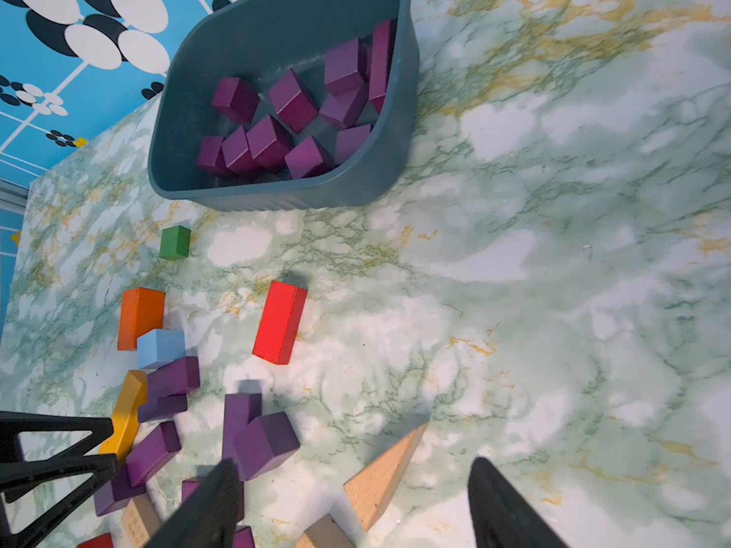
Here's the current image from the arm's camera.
> Ranking the objects by how close they appear to the image's bottom edge, closest first, does the purple cube at [294, 107] rank above the purple brick at [160, 445]?
no
> To drag a cursor across this photo from the purple cube at [294, 107] to the purple brick at [160, 445], which way would you move the mouse, left or right?
left
> After turning the picture upside down, would the purple cube at [294, 107] end up nearer the bottom edge than the purple brick at [160, 445]?
yes
